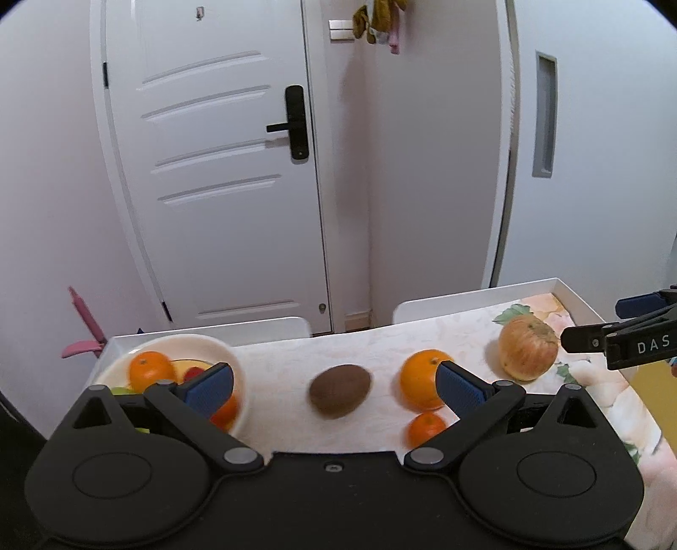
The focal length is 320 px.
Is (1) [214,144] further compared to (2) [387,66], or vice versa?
(1) [214,144]

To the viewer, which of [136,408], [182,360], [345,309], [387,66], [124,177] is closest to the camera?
[136,408]

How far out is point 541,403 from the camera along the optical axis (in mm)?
80

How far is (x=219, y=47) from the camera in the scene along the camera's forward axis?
80.1 centimetres

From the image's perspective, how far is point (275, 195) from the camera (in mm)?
1143

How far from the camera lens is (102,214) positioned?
0.929 metres

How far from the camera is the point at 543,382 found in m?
0.295

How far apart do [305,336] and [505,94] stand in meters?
0.423

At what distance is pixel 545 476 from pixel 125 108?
4.469 feet

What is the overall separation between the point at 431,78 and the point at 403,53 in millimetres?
168

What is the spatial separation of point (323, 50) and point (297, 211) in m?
0.629

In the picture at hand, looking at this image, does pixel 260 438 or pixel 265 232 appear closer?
pixel 260 438

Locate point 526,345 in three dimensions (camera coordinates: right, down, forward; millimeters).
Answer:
(194, 53, 275)

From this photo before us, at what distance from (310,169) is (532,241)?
86.3 centimetres

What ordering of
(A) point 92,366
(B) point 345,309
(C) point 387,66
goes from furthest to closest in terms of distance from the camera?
(B) point 345,309 > (A) point 92,366 > (C) point 387,66

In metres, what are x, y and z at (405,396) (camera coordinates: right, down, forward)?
(0.068, 0.099, 0.286)

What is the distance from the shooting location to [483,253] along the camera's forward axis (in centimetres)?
46.5

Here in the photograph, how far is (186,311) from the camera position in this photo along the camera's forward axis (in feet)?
4.461

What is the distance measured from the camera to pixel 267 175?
1.096m

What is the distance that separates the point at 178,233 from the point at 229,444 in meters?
1.283

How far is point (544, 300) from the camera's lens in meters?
0.403

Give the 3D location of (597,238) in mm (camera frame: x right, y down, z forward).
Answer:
(544, -112, 477)

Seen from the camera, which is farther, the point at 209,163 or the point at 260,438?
the point at 209,163
